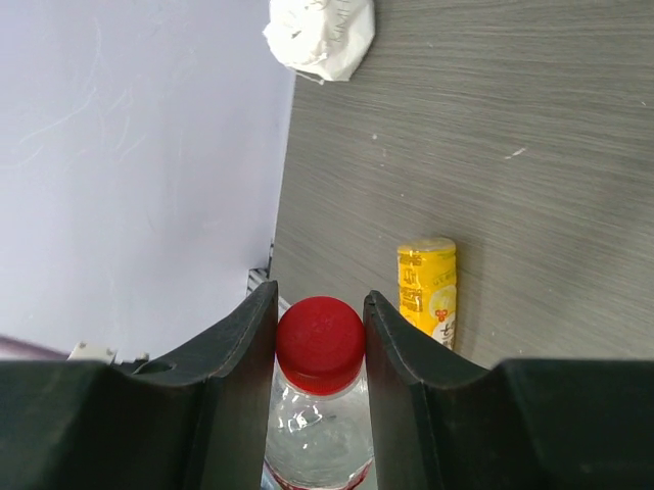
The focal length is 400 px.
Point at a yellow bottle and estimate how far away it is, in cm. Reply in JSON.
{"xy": [425, 260], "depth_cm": 44.7}
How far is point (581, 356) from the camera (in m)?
0.390
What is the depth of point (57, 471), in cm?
3.3
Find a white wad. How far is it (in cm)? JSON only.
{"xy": [321, 38], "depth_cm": 51.0}
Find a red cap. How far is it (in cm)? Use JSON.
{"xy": [321, 334], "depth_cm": 13.9}
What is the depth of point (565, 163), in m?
0.385
